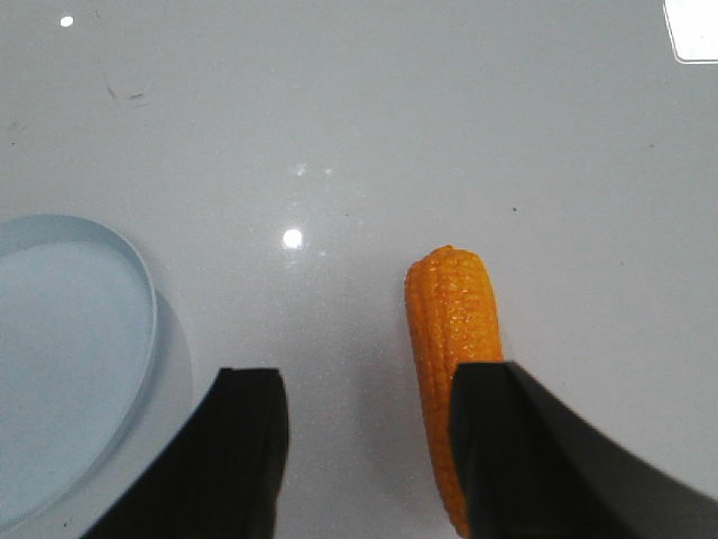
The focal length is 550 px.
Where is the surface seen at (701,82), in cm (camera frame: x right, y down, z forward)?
(22.3, -11.2, 35.9)

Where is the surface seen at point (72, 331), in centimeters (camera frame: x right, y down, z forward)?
(-16.3, 4.3, 32.1)

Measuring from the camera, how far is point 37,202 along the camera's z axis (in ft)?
1.211

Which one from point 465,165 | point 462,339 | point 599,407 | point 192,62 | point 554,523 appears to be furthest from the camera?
point 192,62

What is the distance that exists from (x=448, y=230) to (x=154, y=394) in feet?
0.618

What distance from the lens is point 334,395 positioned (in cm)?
29.0

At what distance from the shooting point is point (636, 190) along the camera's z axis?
0.328 meters

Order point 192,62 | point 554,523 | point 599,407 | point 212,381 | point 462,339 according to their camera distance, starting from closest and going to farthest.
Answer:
point 554,523 → point 462,339 → point 599,407 → point 212,381 → point 192,62

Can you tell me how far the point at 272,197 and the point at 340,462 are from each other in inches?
6.55

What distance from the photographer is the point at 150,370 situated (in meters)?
0.304

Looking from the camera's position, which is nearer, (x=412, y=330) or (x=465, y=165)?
(x=412, y=330)

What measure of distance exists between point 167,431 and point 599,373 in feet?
0.734

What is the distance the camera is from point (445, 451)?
0.241m

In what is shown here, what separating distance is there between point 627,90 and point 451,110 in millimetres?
114

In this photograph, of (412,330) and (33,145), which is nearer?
(412,330)

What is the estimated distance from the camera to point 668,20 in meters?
0.387

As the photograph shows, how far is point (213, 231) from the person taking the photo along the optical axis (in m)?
0.345

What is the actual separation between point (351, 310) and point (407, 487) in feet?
0.314

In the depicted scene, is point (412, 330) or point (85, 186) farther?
point (85, 186)

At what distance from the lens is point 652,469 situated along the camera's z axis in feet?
0.252

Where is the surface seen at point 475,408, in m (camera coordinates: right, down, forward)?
(0.021, 0.027, 0.100)

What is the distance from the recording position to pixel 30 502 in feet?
0.915

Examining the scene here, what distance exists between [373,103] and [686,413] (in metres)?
0.258
